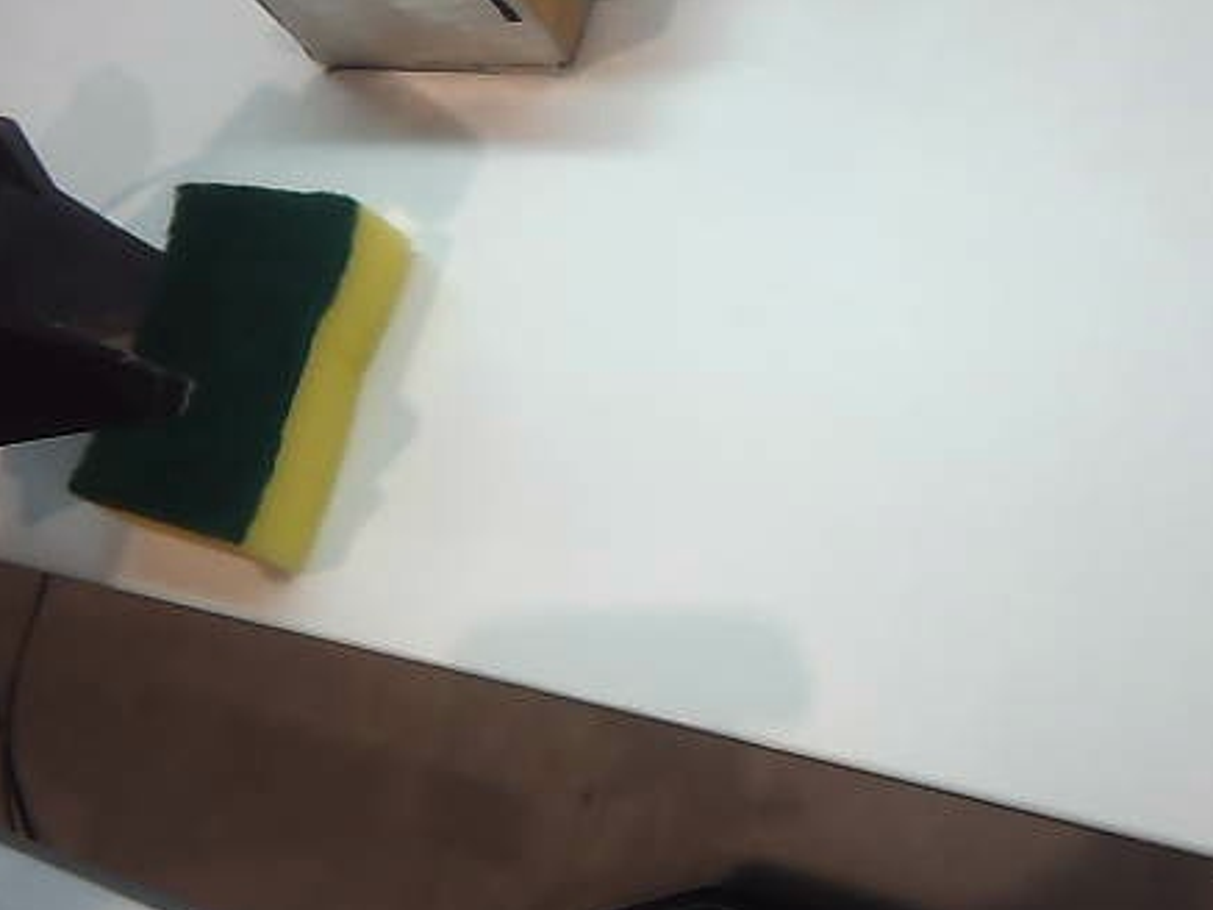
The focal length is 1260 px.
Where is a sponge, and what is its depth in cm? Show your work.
Pixel: (281, 281)
Endpoints: (186, 528), (307, 195)
Size in the image = sqrt((307 - 186)^2 + (528 - 195)^2) = 354 px
True size: about 10.1 cm
Distance from the camera = focal length * true size / size in the image = 1260 * 10.1 / 354 = 35.9 cm
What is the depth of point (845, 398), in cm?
30.6
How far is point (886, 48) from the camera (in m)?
0.32
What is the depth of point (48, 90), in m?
0.48
